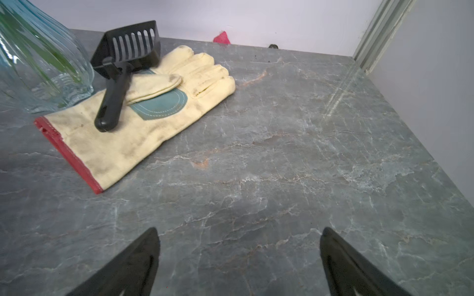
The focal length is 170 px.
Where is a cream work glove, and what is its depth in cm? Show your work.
Position in the image: (171, 95)
Endpoints: (65, 158), (203, 53)
Apparent span = √((203 − 65)² + (158 − 53)²) = 173 px
True span ≈ 24.0 cm
Distance = focal length × true span / apparent span = 170 × 24.0 / 173 = 23.6 cm
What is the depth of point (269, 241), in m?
0.15
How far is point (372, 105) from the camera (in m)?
0.28
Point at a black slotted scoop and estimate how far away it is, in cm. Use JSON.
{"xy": [127, 51], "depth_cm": 27.0}
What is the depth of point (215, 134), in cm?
21.2
